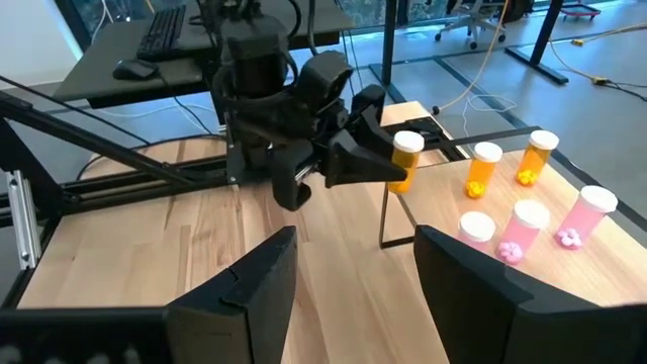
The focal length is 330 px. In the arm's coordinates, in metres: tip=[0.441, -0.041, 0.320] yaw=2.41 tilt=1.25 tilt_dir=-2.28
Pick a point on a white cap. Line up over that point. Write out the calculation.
White cap: at (477, 225)
Going straight down, the gripper lands: below the picture
Gap right in the picture ≈ 0.101 m
Gap up in the picture ≈ 0.109 m
Picture right, in the arm's axes = (cos(yaw), sin(yaw)) = (cos(2.41), sin(2.41)) = (-0.744, 0.668)
Picture up, in the arm's axes = (-sin(yaw), cos(yaw)) = (-0.668, -0.744)
Move = gap right · picture right + gap up · picture up = 0.101 · (-0.744, 0.668) + 0.109 · (-0.668, -0.744) = (-0.148, -0.014) m
Goal = tip + move = (0.441, -0.041) + (-0.148, -0.014) = (0.293, -0.055) m
Distance to move = √((-0.148)² + (-0.014)²) = 0.149 m
Lined up before moving (within 0.02 m)? 0.149 ≥ 0.02, so no
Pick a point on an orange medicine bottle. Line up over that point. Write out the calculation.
Orange medicine bottle: at (488, 152)
Going straight down, the gripper lands: below the picture
Gap right in the picture ≈ 0.145 m
Gap up in the picture ≈ 0.204 m
Picture right, in the arm's axes = (cos(yaw), sin(yaw)) = (cos(2.41), sin(2.41)) = (-0.744, 0.668)
Picture up, in the arm's axes = (-sin(yaw), cos(yaw)) = (-0.668, -0.744)
Move = gap right · picture right + gap up · picture up = 0.145 · (-0.744, 0.668) + 0.204 · (-0.668, -0.744) = (-0.244, -0.055) m
Goal = tip + move = (0.441, -0.041) + (-0.244, -0.055) = (0.197, -0.096) m
Distance to move = √((-0.244)² + (-0.055)²) = 0.250 m
Lined up before moving (within 0.02 m)? 0.250 ≥ 0.02, so no
